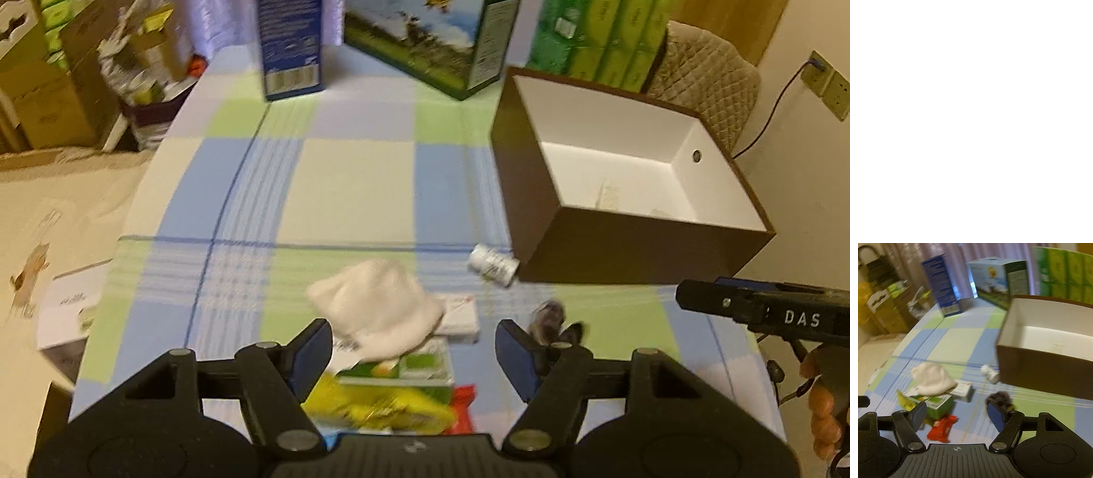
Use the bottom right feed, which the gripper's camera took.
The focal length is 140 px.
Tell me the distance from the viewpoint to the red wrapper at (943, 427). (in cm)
27.4 cm
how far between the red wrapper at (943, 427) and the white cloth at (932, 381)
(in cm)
10.3 cm
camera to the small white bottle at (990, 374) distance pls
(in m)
0.330 m
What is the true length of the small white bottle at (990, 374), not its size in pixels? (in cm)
5.5 cm
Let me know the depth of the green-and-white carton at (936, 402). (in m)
0.296 m
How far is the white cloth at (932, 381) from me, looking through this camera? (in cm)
31.7 cm
